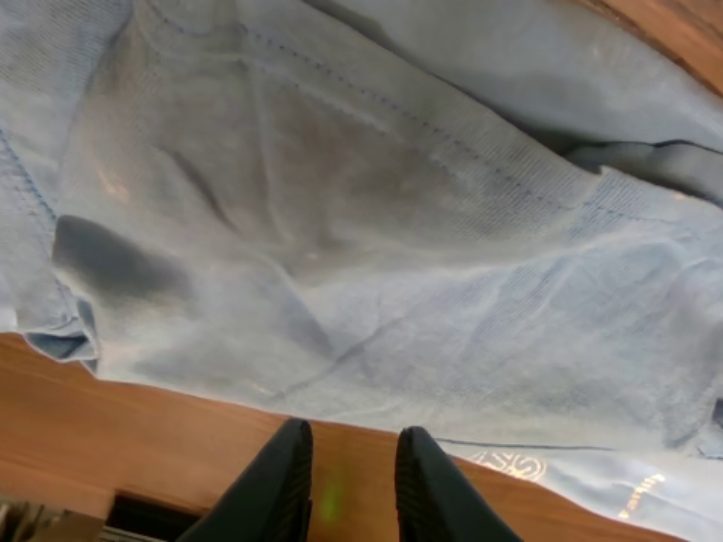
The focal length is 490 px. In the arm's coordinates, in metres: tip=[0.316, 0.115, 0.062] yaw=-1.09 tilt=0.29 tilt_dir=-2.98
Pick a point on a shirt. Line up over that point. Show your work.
Shirt: pixel (371, 226)
Spot straight below the gripper: (377, 232)
Offset right in the picture ≈ -0.001 m
Offset up in the picture ≈ 0.016 m
Picture right, in the arm's axes = (cos(yaw), sin(yaw)) = (cos(-1.09), sin(-1.09)) = (0.462, -0.887)
Picture up, in the arm's axes = (-sin(yaw), cos(yaw)) = (0.887, 0.462)
Move = offset right · picture right + offset up · picture up = -0.001 · (0.462, -0.887) + 0.016 · (0.887, 0.462) = (0.014, 0.008) m
Goal = tip + move = (0.316, 0.115) + (0.014, 0.008) = (0.330, 0.123) m
Distance to move = √(0.014² + 0.008²) = 0.016 m
Already lined up (within 0.02 m)? 0.016 < 0.02, so yes
